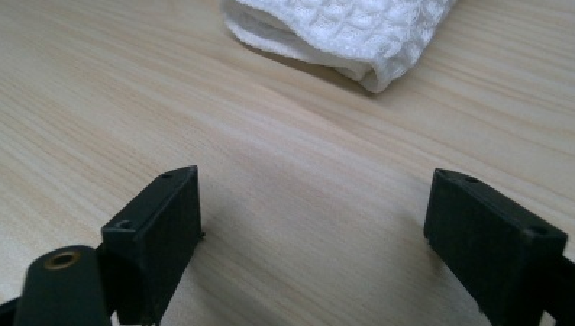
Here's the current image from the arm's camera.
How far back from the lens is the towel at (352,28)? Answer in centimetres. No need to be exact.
Close to 12 cm.
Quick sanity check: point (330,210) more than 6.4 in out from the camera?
nope
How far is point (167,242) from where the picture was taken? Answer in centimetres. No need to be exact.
It's roughly 6 cm from the lens.
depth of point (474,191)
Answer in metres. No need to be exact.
Estimated at 0.07 m.
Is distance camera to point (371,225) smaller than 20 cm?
yep
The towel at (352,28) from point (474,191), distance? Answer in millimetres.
About 75 mm, straight-line.
